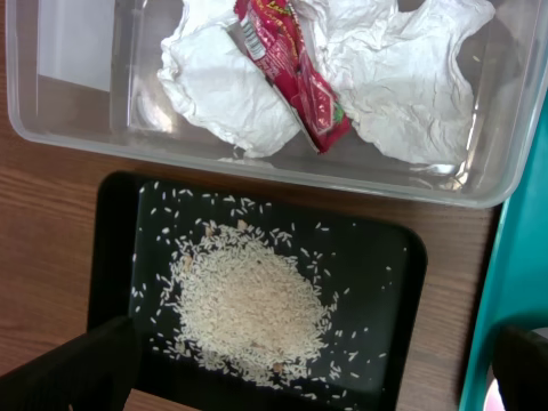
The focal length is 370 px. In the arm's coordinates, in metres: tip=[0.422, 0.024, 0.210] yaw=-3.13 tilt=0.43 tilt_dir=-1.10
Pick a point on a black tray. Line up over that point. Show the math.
Black tray: at (371, 246)
Spot straight below the gripper: (368, 228)
Gap right in the image ≈ 0.003 m
Gap up in the image ≈ -0.014 m
Image right, in the arm's axes = (cos(yaw), sin(yaw)) = (cos(-3.13), sin(-3.13)) = (-1.000, -0.012)
Image up, in the arm's axes = (-sin(yaw), cos(yaw)) = (0.012, -1.000)
Move = gap right × image right + gap up × image up = 0.003 × (-1.000, -0.012) + (-0.014) × (0.012, -1.000) = (-0.003, 0.014) m
Goal = tip + move = (0.422, 0.024) + (-0.003, 0.014) = (0.419, 0.038) m
Distance to move = √((-0.003)² + 0.014²) = 0.014 m
Already lined up (within 0.02 m)? 0.014 < 0.02, so yes
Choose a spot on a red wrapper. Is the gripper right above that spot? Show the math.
Red wrapper: at (273, 33)
Spot straight below the gripper: (368, 228)
Gap right in the image ≈ -0.068 m
Gap up in the image ≈ 0.146 m
Image right, in the arm's axes = (cos(yaw), sin(yaw)) = (cos(-3.13), sin(-3.13)) = (-1.000, -0.012)
Image up, in the arm's axes = (-sin(yaw), cos(yaw)) = (0.012, -1.000)
Move = gap right × image right + gap up × image up = -0.068 × (-1.000, -0.012) + 0.146 × (0.012, -1.000) = (0.070, -0.145) m
Goal = tip + move = (0.422, 0.024) + (0.070, -0.145) = (0.492, -0.121) m
Distance to move = √(0.070² + (-0.145)²) = 0.161 m
Lined up (within 0.02 m)? 0.161 ≥ 0.02, so no
